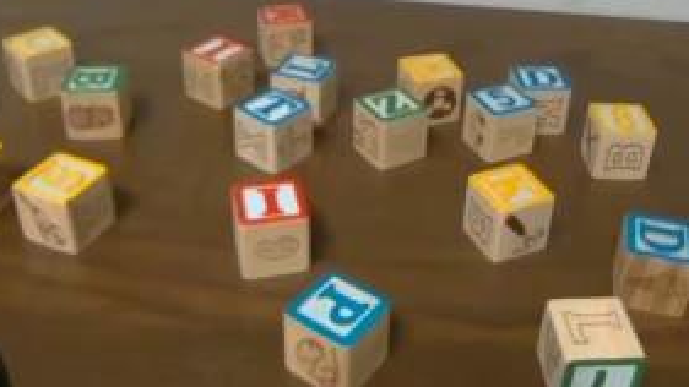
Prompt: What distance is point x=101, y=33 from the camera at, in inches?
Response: 21.7 inches.

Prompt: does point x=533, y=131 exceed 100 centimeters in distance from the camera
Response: No.

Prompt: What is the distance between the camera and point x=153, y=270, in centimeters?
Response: 36.2 centimeters.

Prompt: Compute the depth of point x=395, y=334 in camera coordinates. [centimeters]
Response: 33.3 centimeters.

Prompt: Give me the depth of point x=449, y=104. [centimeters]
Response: 44.9 centimeters.

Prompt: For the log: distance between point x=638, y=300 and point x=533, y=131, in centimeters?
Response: 12.2 centimeters.

